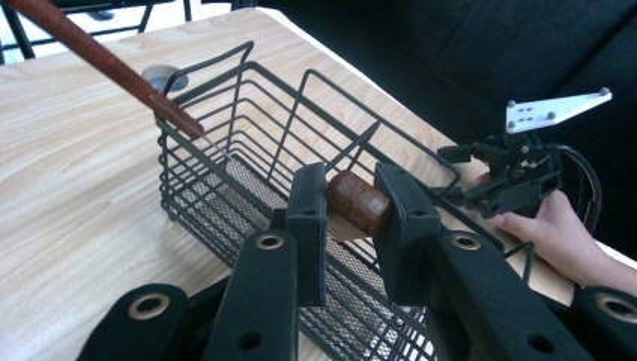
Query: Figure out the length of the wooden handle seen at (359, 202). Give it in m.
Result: I'd put the wooden handle seen at (359, 202) at 0.019 m.
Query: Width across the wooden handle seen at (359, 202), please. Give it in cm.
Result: Close to 1.2 cm.
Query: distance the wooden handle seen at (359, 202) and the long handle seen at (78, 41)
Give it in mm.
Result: 125 mm
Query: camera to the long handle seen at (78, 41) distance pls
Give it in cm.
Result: I'd say 12.5 cm.
